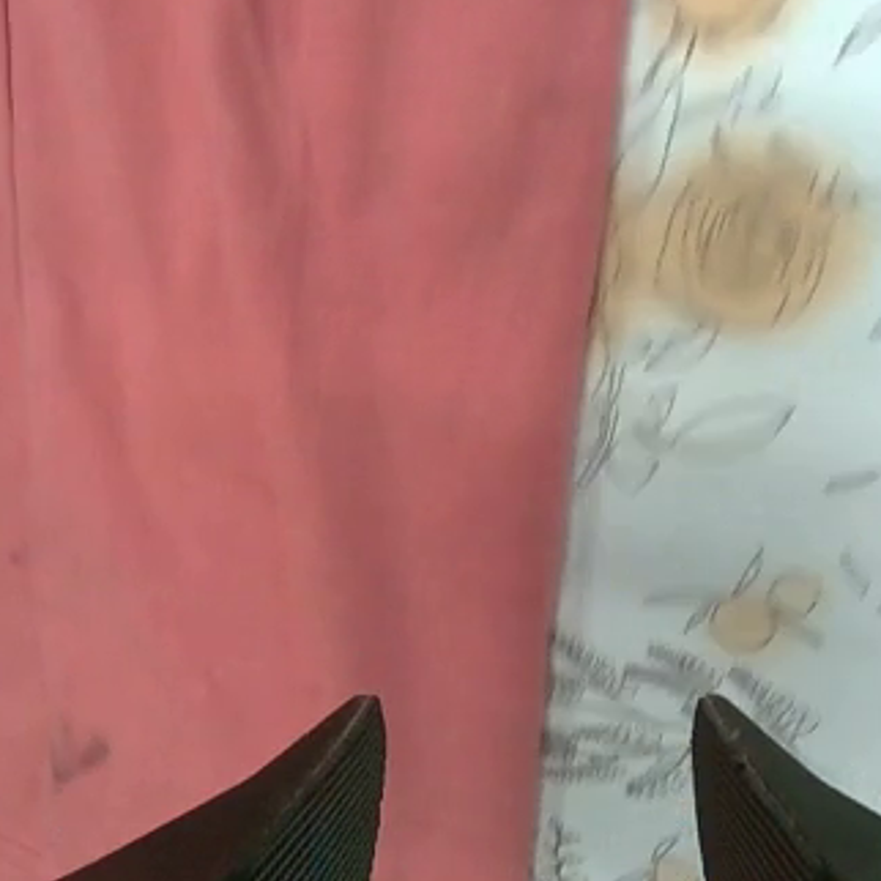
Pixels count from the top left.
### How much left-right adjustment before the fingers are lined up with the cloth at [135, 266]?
left 76 millimeters

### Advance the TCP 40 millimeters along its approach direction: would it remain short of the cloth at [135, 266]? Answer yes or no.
yes

